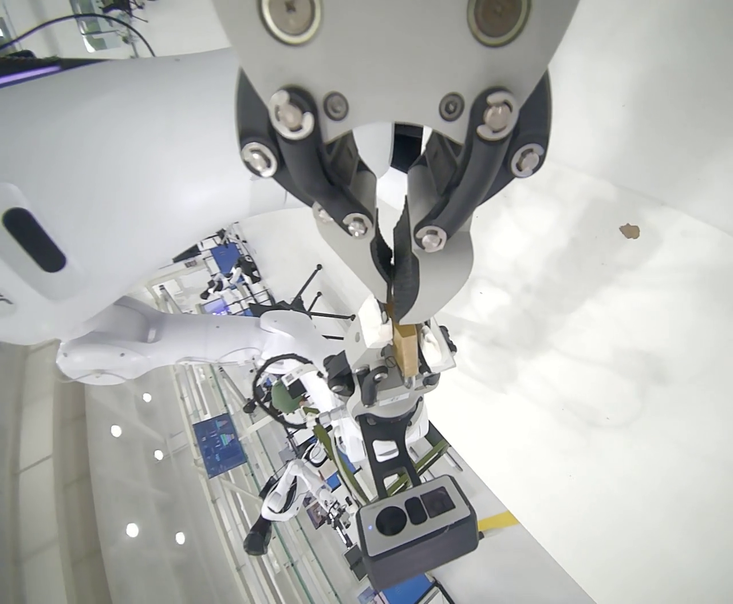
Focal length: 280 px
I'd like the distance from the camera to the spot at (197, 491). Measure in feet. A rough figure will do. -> 15
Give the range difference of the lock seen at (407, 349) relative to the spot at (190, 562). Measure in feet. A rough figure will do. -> -12
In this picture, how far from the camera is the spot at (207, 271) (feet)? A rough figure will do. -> 16
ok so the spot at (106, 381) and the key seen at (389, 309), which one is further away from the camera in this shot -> spot at (106, 381)
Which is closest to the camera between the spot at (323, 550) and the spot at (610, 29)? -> spot at (610, 29)
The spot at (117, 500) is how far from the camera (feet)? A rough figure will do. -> 11
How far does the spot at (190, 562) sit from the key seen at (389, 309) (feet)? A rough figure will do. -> 20
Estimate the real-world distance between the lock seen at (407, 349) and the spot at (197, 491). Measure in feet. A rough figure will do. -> 21
